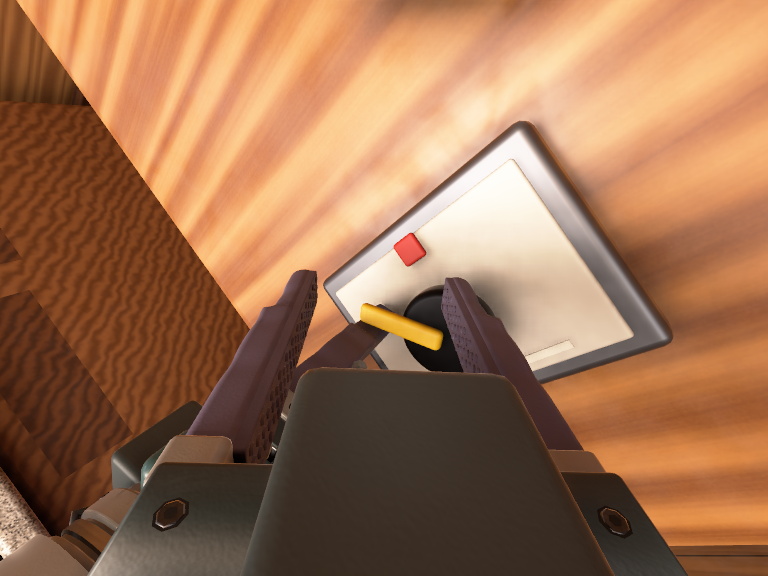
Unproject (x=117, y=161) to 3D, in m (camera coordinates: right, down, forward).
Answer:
(-1.064, -0.505, 1.388)

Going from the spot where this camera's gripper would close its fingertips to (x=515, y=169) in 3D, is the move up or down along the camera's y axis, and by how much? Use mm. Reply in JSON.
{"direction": "up", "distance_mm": 57}

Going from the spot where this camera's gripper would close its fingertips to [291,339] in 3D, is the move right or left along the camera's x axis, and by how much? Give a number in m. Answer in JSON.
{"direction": "left", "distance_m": 0.029}

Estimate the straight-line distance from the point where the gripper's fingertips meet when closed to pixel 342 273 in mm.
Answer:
81

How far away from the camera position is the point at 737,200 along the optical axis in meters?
0.15

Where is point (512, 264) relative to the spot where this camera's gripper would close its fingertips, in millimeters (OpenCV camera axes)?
(68, -13, 12)

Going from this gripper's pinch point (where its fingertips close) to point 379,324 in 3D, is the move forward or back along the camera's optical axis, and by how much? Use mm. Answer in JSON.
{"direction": "forward", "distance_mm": 26}

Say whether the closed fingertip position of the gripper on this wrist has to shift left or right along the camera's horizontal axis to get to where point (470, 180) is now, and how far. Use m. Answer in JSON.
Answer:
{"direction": "right", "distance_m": 0.046}

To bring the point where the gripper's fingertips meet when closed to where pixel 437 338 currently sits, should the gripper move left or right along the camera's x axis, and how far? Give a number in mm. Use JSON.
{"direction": "right", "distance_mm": 29}

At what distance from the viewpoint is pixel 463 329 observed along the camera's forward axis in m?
0.13

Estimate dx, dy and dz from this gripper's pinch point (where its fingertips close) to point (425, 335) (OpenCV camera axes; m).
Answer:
(0.023, 0.024, 0.014)

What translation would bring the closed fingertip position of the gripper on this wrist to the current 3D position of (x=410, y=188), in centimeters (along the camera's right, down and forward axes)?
(1.8, -6.4, 5.2)

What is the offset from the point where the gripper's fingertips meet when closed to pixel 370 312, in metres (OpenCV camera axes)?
(-0.006, 0.013, 0.027)

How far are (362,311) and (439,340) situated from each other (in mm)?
47

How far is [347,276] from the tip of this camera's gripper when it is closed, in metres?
0.08

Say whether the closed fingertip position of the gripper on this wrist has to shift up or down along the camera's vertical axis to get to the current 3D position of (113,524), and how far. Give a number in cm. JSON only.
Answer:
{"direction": "down", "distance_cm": 7.0}

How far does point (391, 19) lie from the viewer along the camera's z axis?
0.19m

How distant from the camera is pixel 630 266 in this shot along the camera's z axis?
0.17 m

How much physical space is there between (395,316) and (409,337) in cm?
1.4
